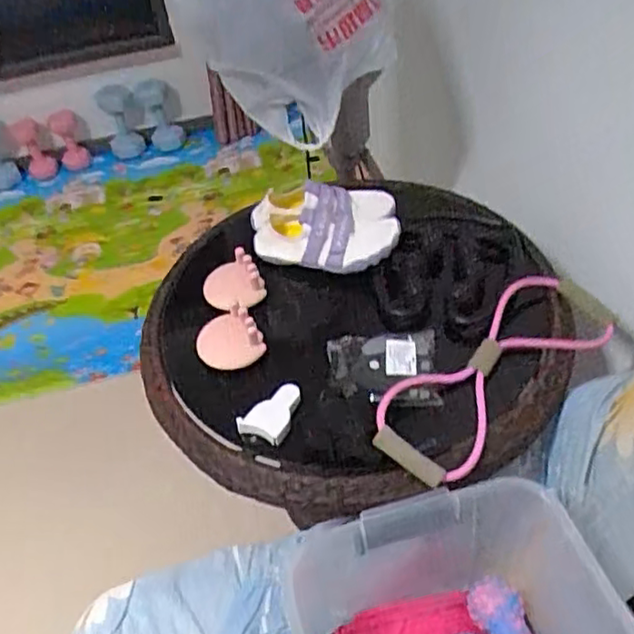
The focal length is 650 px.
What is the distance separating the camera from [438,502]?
2.531 feet

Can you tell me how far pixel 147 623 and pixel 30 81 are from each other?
5.188 ft

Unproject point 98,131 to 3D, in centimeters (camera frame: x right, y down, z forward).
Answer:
(-70.3, -59.8, 210.4)

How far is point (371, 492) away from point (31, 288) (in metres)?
1.372

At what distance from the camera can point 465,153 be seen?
1.625m

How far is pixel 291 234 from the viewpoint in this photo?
1033mm

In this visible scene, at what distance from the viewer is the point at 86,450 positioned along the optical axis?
1625 millimetres

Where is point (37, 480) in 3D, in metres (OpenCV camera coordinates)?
(-0.694, 0.407, 1.623)

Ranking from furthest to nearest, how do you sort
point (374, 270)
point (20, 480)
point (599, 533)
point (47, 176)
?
point (47, 176), point (20, 480), point (374, 270), point (599, 533)

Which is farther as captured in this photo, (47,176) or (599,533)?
(47,176)

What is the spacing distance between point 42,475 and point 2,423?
162mm

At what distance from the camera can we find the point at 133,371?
1.644 metres

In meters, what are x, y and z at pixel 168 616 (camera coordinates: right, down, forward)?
(-0.205, 0.412, 0.901)

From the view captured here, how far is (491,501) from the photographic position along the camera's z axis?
2.526 feet

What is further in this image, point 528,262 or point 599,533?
point 528,262

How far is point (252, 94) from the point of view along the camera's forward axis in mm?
1105

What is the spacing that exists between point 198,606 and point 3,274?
4.367 feet

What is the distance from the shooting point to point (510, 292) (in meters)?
0.924

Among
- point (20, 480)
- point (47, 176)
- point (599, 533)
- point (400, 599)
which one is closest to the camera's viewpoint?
point (599, 533)

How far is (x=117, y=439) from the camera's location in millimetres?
1625

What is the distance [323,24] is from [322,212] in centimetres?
30.4

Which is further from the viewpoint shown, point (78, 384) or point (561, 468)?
point (78, 384)

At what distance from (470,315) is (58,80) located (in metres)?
1.556
